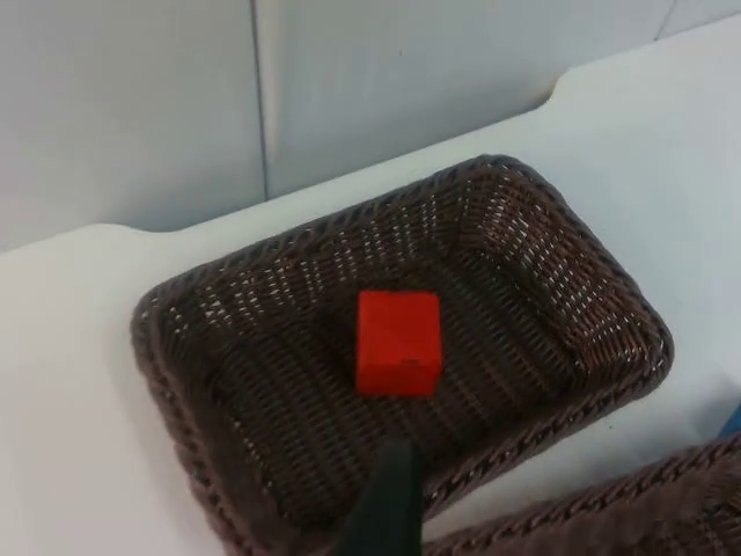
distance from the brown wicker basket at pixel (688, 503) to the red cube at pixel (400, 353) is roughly 0.194m
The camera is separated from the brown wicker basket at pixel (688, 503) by 0.426m.
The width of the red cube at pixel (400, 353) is 0.048m.
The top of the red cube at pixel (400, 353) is 0.072m above the table.
